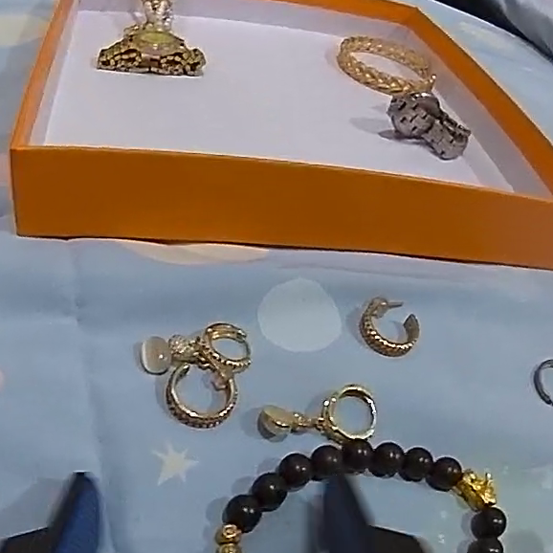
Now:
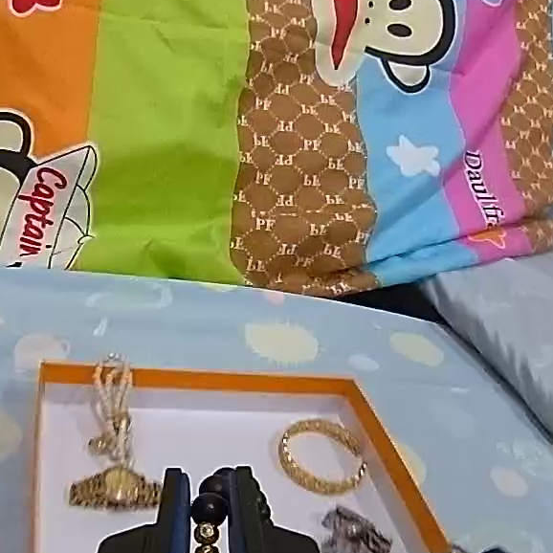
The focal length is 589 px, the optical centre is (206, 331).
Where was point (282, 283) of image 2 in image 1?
out of view
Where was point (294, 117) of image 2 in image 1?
out of view
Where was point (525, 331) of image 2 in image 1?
out of view
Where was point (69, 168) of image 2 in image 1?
out of view
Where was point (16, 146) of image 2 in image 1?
out of view
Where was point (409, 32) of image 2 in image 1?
out of view
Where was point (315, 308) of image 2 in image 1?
out of view
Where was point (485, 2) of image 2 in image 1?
out of view
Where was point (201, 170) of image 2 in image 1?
out of view
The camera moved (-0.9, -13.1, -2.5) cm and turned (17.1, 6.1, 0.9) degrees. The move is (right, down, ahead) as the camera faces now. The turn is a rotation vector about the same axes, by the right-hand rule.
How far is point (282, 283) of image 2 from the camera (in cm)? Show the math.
In image 1: out of view, so can't triangulate
Depth ≈ 55.2 cm
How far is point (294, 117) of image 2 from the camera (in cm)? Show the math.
In image 1: out of view, so can't triangulate
Depth ≈ 55.8 cm
